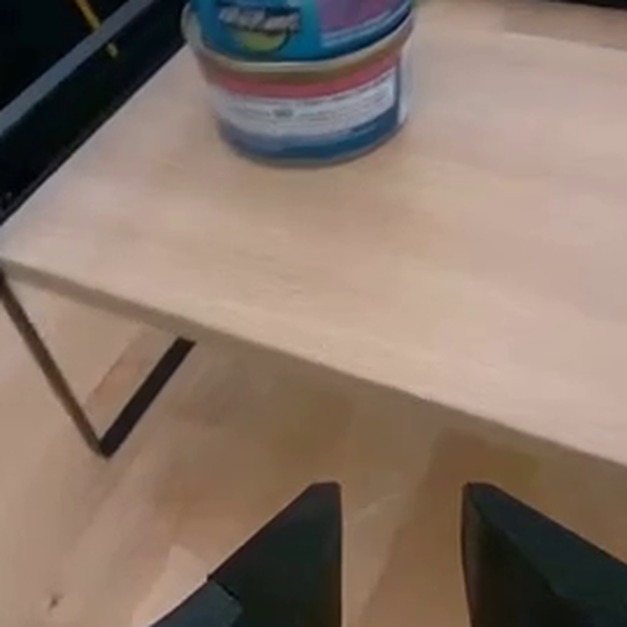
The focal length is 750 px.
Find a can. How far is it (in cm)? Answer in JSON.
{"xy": [279, 15], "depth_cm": 24.3}
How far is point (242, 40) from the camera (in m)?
0.254
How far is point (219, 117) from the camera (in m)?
0.291
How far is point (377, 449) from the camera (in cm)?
39.1
